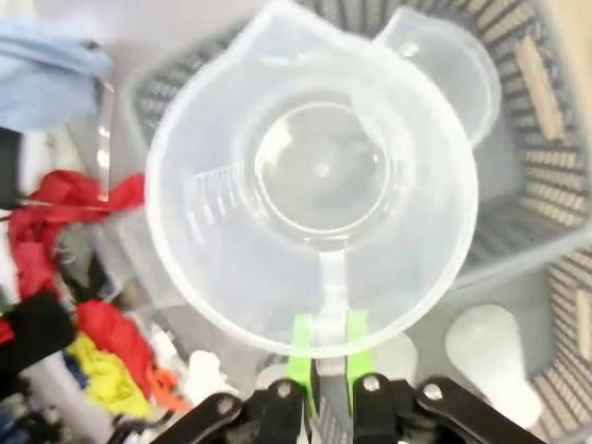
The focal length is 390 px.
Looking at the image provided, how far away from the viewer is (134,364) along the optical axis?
1259 millimetres

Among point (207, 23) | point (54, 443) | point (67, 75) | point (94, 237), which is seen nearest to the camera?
point (67, 75)

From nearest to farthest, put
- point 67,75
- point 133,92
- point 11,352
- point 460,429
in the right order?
1. point 460,429
2. point 133,92
3. point 11,352
4. point 67,75

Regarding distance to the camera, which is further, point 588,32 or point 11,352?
point 11,352

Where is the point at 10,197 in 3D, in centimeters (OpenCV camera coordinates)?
(-93.5, -9.0, 101.9)

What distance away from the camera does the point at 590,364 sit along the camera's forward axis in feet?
0.925

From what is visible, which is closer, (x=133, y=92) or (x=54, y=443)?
(x=133, y=92)

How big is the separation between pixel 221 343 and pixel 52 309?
0.645 metres

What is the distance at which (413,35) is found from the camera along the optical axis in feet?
0.754

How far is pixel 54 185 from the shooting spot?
1238mm

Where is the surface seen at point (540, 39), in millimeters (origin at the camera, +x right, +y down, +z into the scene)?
(173, -131, 214)

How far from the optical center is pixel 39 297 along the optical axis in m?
1.143

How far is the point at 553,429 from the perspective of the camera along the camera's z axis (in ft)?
0.961

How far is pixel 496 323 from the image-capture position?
0.357m

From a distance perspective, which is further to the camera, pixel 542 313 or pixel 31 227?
pixel 31 227

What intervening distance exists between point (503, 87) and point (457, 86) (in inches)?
4.94

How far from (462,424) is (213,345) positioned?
1.440 metres

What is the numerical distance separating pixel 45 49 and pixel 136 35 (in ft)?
1.400

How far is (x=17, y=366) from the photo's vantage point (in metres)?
0.890

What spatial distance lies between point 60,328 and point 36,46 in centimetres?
92.3

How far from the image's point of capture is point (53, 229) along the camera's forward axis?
124.6cm

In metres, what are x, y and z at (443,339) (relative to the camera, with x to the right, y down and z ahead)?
(0.162, 0.128, 0.389)

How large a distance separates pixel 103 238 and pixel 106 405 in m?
0.673
